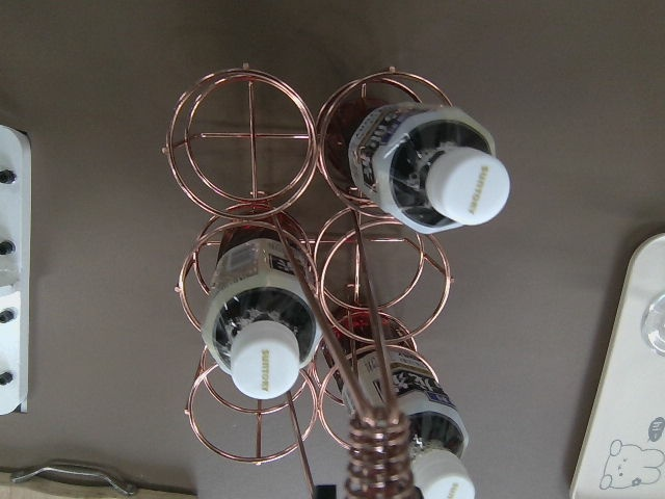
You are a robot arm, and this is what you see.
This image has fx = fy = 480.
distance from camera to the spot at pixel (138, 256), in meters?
0.43 meters
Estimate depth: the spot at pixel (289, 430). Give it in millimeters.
479 millimeters
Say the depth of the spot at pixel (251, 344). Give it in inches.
9 inches
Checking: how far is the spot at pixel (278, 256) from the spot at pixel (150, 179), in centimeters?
17 centimeters
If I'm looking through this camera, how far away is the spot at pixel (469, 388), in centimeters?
47 centimeters
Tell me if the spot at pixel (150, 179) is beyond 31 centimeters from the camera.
yes
